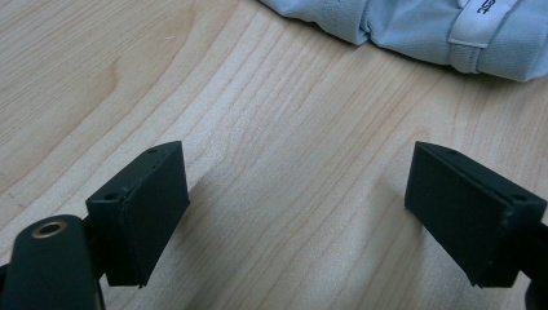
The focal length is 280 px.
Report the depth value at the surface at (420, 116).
The surface at (420, 116) sits about 11.9 cm away.
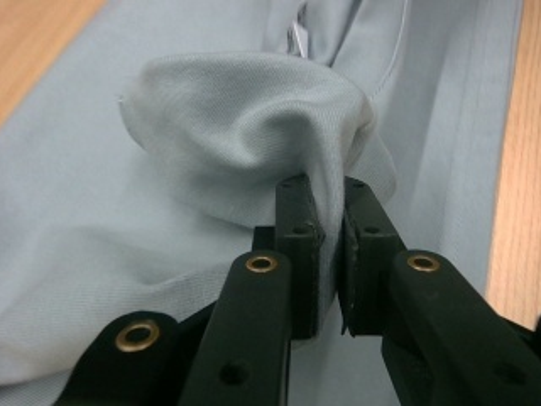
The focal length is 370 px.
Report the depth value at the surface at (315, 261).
The surface at (315, 261) sits about 7.7 cm away.
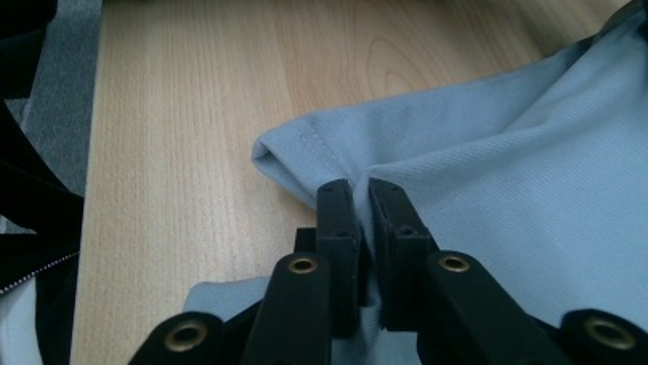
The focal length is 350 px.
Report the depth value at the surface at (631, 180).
The surface at (631, 180) sits about 11.5 cm away.
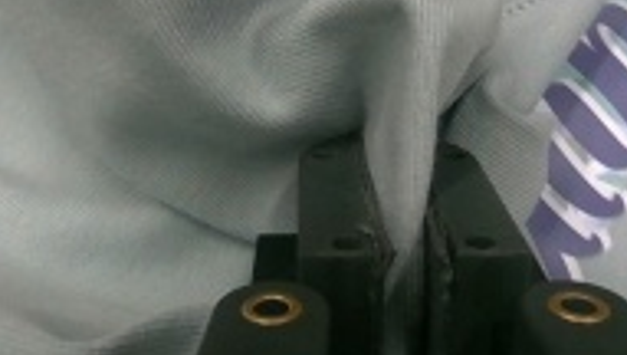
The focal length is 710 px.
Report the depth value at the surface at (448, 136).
The surface at (448, 136) sits about 10.5 cm away.
